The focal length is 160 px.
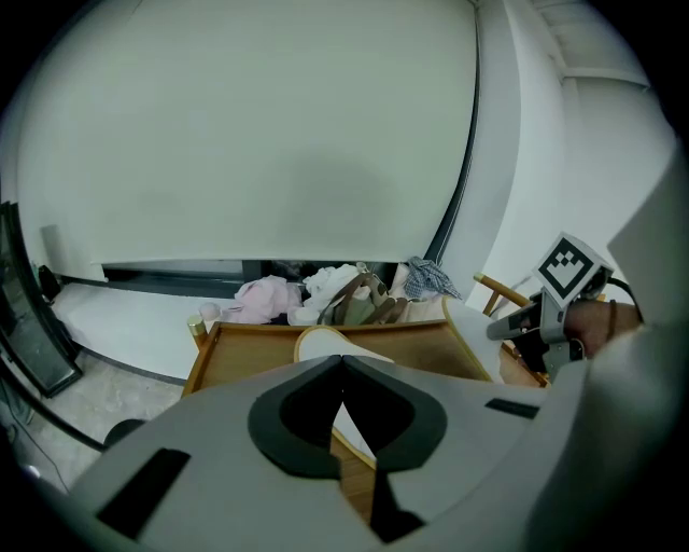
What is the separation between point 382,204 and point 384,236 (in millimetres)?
145

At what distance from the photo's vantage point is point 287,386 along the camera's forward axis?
2.60 inches

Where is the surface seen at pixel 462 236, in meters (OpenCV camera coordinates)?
(0.585, -0.196, 0.663)

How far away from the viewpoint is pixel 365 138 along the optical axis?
455mm

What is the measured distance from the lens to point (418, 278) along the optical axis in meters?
0.699

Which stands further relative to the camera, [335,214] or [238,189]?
[335,214]

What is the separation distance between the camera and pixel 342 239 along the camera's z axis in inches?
25.24

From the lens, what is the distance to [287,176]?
457 millimetres

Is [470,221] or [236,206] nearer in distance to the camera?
[236,206]

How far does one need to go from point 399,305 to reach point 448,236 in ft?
1.729

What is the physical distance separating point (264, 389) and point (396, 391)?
0.060 meters

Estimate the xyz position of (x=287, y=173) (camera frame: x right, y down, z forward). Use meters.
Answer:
(-0.168, -0.333, 0.452)

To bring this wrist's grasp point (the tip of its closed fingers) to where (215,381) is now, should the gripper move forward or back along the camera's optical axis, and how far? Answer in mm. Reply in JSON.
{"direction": "forward", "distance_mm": 45}

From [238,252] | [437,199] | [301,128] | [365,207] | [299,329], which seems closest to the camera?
[299,329]

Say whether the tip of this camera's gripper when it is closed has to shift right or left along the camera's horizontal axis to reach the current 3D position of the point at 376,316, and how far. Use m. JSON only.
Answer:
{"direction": "right", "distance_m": 0.110}

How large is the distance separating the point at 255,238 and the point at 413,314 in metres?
0.623

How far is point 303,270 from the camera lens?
0.929 meters

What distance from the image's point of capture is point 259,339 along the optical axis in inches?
9.24

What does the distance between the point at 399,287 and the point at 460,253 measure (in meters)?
0.342

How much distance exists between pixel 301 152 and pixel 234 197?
25.9 cm

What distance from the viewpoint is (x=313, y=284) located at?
2.002 feet

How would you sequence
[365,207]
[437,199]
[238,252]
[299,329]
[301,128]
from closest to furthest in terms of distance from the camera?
1. [299,329]
2. [301,128]
3. [238,252]
4. [365,207]
5. [437,199]

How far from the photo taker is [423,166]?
559mm

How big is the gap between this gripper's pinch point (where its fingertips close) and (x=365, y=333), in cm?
19.5

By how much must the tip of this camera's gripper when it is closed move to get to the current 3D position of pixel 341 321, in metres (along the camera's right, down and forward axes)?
(-0.004, 0.099, 0.433)

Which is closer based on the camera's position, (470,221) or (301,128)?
(301,128)

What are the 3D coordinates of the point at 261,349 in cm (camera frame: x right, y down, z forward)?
(-12.0, 10.9, 21.9)
